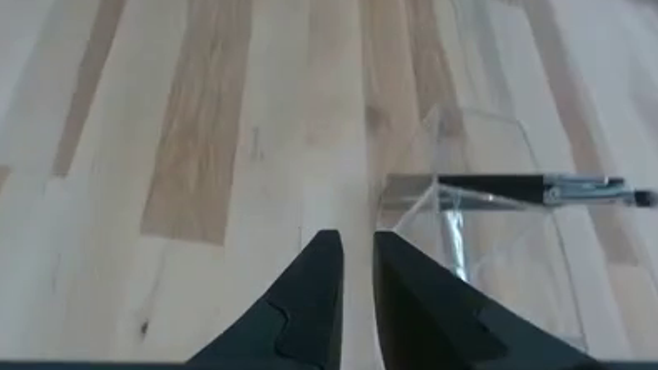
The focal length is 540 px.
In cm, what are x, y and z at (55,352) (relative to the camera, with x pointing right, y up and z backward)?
(-12.4, -7.6, -24.4)

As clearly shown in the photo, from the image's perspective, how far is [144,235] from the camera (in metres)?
0.285

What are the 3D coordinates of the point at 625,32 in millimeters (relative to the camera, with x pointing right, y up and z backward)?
(306, 158, -563)

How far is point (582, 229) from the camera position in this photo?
0.395 m

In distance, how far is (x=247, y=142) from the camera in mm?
339

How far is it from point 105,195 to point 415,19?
300 mm

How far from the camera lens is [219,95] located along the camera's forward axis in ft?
1.149

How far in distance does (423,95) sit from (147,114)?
20.6cm

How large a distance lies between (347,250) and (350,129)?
92mm

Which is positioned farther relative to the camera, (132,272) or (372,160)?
(372,160)

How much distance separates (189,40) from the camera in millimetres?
366

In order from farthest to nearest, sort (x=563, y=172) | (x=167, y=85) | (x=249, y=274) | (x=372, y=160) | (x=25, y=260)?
1. (x=563, y=172)
2. (x=372, y=160)
3. (x=167, y=85)
4. (x=249, y=274)
5. (x=25, y=260)

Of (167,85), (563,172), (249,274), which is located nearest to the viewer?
(249,274)

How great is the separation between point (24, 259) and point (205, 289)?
0.090 meters

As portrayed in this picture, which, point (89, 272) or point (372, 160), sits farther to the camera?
point (372, 160)

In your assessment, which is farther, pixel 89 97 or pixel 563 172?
pixel 563 172

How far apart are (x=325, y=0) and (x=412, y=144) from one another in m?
0.146

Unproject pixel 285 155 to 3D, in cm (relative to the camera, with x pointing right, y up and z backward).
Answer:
(-2.8, 1.9, -34.3)

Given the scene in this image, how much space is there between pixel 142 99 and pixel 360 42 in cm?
17.9

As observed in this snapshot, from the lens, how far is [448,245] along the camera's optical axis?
347mm

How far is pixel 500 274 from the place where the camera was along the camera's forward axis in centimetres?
35.0

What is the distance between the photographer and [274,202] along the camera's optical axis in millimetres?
323

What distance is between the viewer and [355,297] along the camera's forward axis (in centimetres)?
30.8
